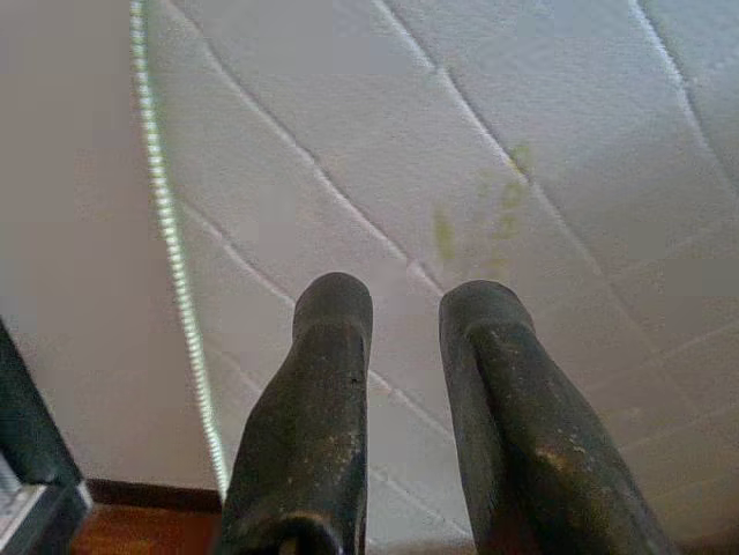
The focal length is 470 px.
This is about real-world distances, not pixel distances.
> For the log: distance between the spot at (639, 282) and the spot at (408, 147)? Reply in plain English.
The vector from the spot at (639, 282) to the spot at (408, 147) has a length of 0.204 m.
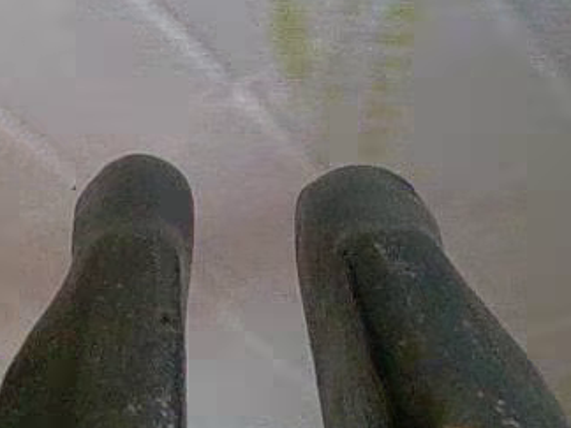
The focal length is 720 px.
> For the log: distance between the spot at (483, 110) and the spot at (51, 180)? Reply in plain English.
The vector from the spot at (483, 110) to the spot at (51, 180) has a length of 0.199 m.
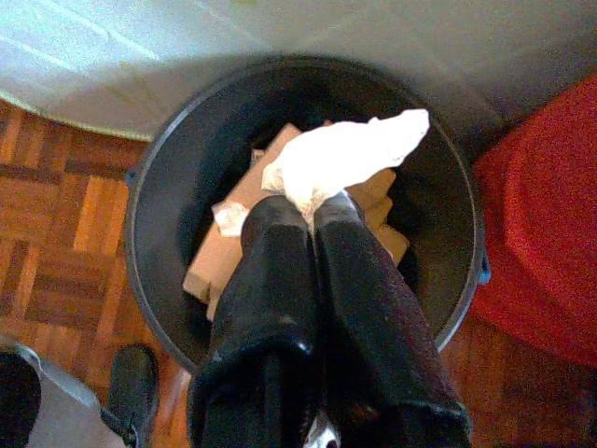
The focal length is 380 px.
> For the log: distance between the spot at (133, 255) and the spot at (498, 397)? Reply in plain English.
The vector from the spot at (133, 255) to the spot at (498, 397) has a length of 0.552 m.
